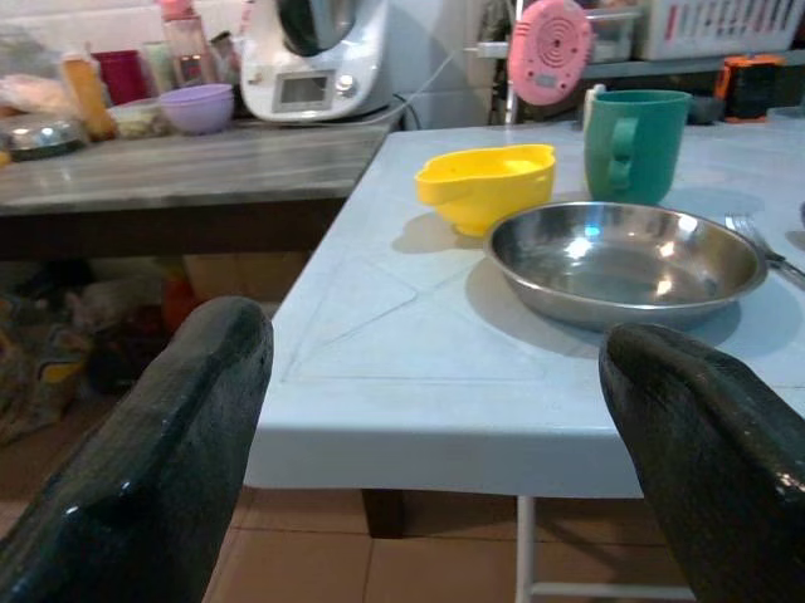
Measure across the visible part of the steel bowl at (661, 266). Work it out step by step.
Actual size ≈ 14.3 cm
Opposite edges: (498, 266), (766, 266)
Size in pixels = 766 - 498 = 268 px
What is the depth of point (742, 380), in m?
0.072
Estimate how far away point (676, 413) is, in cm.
7.6
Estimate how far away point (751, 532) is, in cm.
6.2
